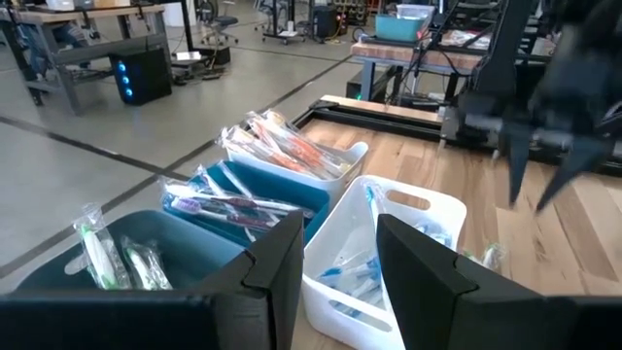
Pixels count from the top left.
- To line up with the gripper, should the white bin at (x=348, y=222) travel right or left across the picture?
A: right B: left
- B
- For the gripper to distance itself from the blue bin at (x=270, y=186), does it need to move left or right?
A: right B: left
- A
